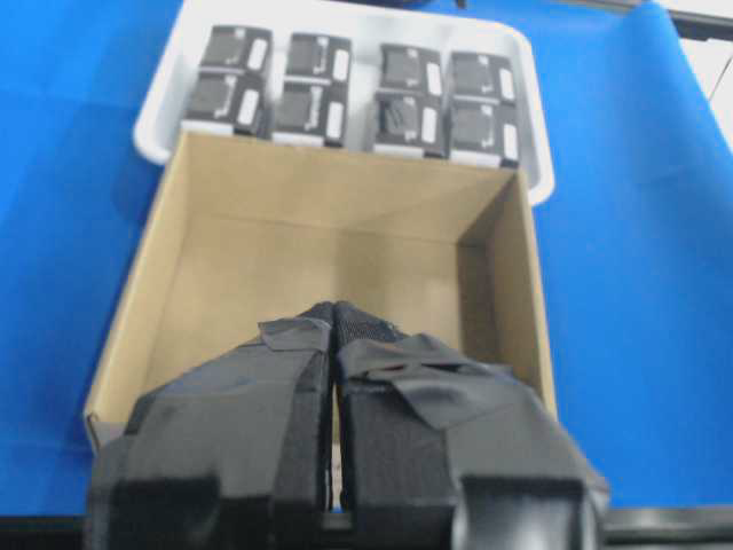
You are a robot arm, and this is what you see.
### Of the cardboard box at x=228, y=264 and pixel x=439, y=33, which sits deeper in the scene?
That would be pixel x=439, y=33.

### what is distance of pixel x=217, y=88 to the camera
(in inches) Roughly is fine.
Roughly 20 in.

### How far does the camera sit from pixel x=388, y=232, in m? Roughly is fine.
Approximately 0.50 m.

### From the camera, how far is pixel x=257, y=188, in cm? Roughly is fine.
The depth is 48 cm.

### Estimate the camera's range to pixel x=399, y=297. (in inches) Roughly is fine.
Pixel x=399, y=297 sits about 19 in away.

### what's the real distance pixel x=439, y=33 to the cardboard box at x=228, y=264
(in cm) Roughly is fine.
My estimate is 29 cm.

